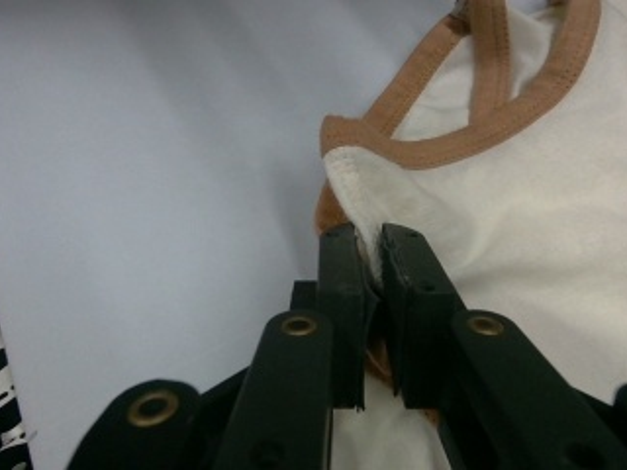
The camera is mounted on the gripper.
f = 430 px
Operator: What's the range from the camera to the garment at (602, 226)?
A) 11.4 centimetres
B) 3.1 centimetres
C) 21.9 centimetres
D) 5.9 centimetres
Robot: A
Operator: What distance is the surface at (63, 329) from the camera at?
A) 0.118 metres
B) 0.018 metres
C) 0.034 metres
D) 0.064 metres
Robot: A
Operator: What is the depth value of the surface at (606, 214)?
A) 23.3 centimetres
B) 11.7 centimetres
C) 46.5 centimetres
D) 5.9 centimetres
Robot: B
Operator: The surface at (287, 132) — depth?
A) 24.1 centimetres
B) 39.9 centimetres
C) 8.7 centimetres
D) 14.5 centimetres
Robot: D
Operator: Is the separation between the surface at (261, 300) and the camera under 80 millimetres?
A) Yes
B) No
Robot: B
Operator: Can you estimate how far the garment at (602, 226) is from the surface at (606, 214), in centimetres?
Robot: 0.5 centimetres
